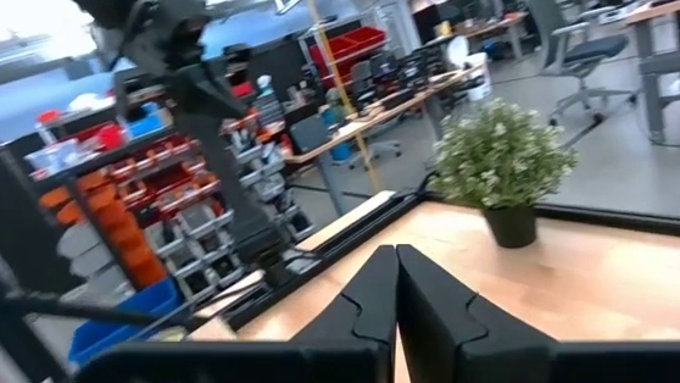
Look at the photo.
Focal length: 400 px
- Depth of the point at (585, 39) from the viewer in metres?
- 3.23 m
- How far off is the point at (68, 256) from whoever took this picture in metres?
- 2.38 m
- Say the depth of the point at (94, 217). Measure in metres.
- 2.36 m
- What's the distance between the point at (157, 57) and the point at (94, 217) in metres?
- 2.30 m
